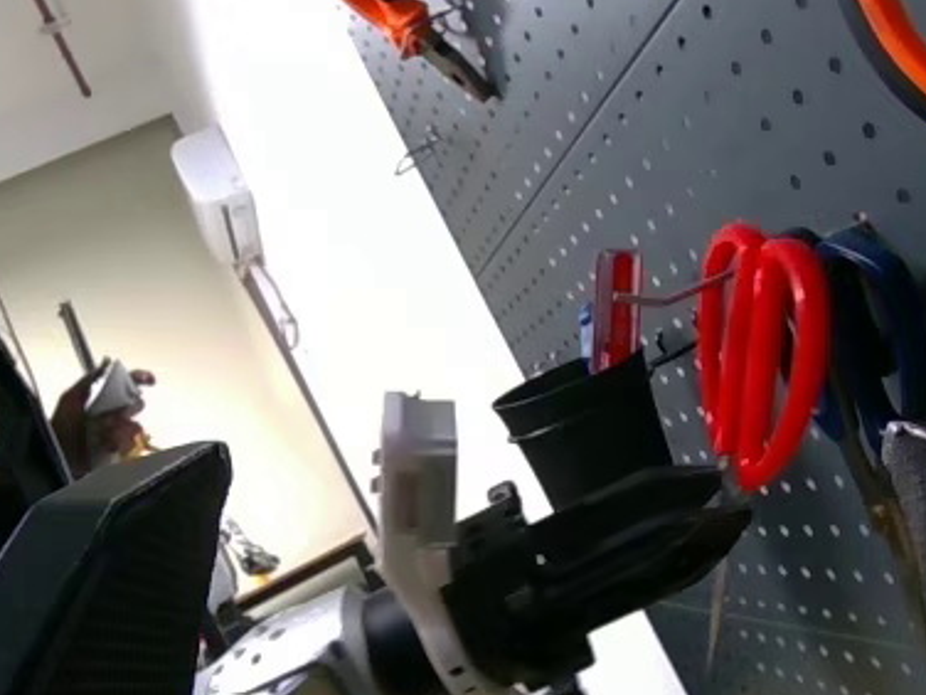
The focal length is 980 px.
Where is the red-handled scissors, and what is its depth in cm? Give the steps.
Pixel: (762, 282)
Opposite edges: (765, 240), (765, 484)
Size in pixels = 484 - 240 = 244 px
Real size ≈ 8.3 cm
Depth = focal length × real size / size in pixels = 980 × 8.3 / 244 = 33.3 cm
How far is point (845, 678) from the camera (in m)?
0.510
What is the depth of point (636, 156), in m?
0.456
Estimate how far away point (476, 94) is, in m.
0.589
